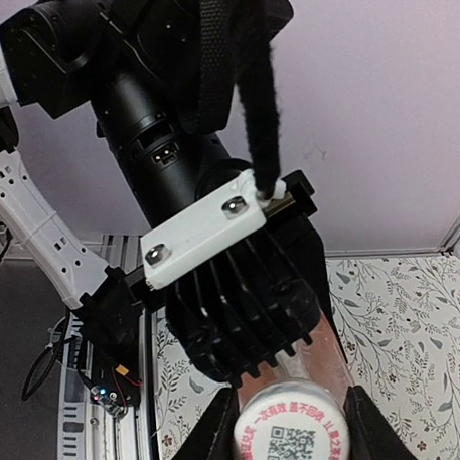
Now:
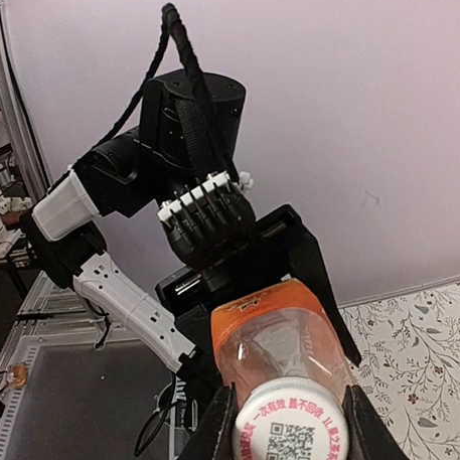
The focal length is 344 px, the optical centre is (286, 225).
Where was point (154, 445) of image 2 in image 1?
[45, 387]
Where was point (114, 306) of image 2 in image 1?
[14, 222]
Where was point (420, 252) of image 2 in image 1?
[353, 218]
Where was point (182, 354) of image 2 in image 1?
[84, 294]
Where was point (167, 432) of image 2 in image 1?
[59, 372]
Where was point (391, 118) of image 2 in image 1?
[363, 73]
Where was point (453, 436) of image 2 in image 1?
hidden
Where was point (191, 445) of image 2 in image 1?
on the gripper
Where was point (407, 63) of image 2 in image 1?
[399, 22]
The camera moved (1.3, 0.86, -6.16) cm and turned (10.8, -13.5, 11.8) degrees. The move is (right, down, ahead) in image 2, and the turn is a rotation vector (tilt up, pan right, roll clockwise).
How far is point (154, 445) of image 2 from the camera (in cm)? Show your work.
In image 1: (45, 387)
Lens distortion: too large to triangulate
Depth by eye: about 43.4 cm
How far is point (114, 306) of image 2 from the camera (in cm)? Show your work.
In image 1: (14, 222)
Lens distortion: too large to triangulate
Depth by eye: about 41.3 cm
